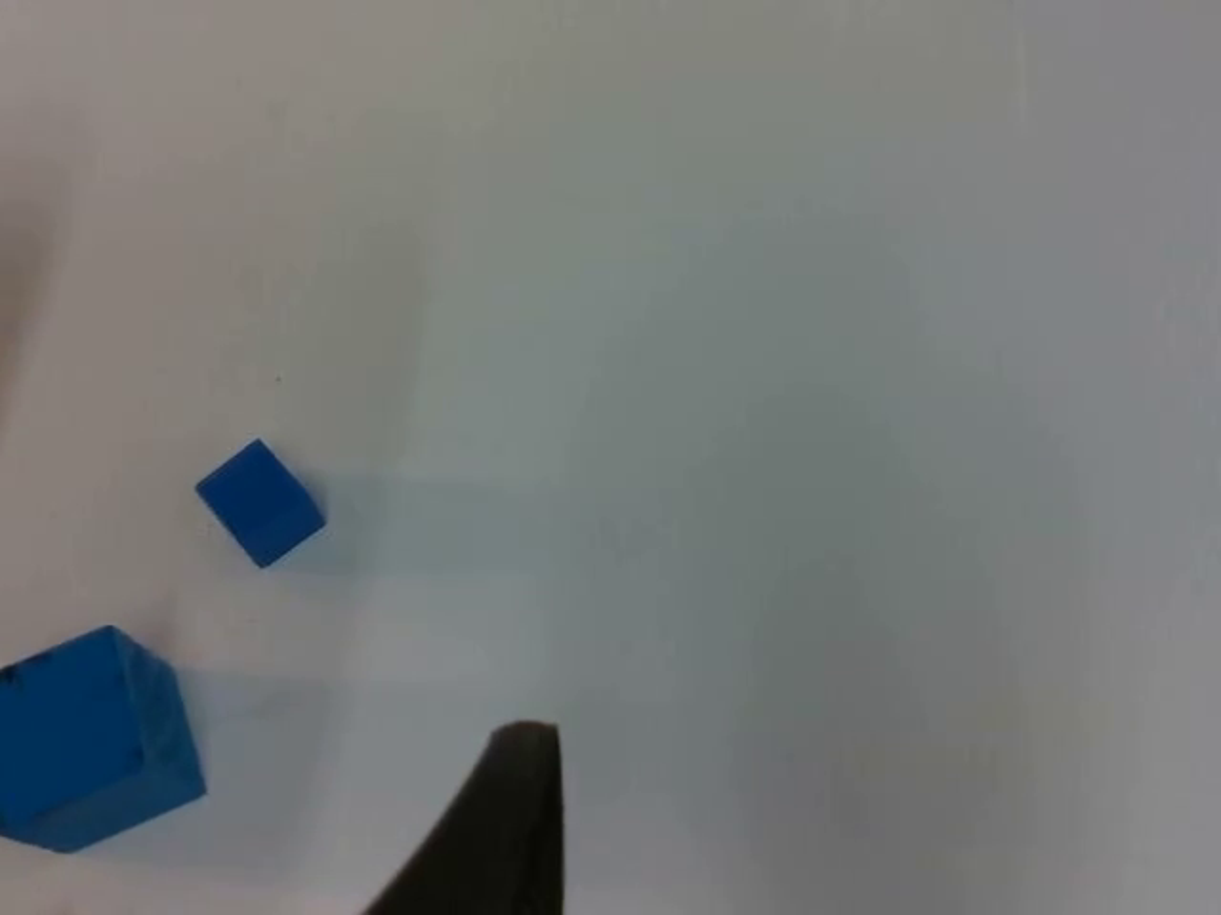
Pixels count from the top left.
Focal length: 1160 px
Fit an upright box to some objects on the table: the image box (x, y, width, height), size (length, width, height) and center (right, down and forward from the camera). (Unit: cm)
blue cube: [197, 440, 127, 128], [3.6, 2.9, 2.9], [-12.5, 2.1, 42.6] cm

